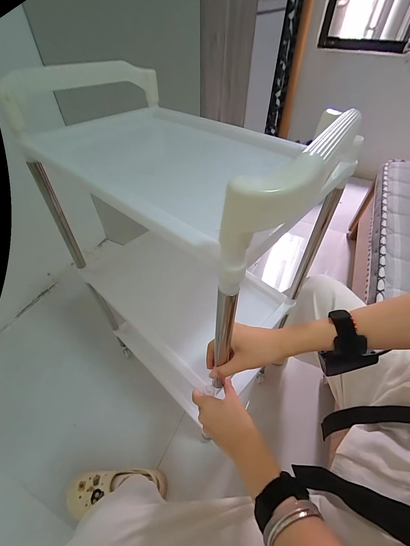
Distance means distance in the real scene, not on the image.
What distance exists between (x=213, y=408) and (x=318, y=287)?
1.215ft

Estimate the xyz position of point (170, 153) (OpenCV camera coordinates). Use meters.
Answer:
(-0.072, -0.255, 0.550)

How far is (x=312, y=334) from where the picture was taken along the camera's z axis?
1.065 ft

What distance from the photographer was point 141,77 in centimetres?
51.2

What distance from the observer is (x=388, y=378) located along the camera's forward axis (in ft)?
1.34

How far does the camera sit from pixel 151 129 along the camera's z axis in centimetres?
54.2

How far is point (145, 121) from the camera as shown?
53.9 cm

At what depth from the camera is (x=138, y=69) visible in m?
0.51

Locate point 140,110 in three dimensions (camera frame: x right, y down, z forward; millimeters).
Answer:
(-133, -339, 538)

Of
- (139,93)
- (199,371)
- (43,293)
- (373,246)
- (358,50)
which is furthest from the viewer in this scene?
(358,50)

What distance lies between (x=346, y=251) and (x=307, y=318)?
37.22 inches

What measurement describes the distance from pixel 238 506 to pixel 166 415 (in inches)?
20.43

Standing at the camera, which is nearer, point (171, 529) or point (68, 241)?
point (171, 529)

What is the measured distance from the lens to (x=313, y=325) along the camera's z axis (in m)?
0.33

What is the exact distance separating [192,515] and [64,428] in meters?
0.65

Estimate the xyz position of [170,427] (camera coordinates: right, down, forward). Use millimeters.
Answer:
(-105, 481, 786)

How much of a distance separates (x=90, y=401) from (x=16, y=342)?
36.5 centimetres

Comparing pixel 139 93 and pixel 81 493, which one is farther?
pixel 81 493

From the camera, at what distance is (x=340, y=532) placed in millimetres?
275

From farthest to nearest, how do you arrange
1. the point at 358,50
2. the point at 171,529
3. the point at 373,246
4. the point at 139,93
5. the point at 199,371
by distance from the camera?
the point at 358,50
the point at 373,246
the point at 139,93
the point at 199,371
the point at 171,529

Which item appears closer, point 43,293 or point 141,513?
point 141,513

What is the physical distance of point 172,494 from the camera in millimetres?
656

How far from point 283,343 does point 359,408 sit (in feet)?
0.69
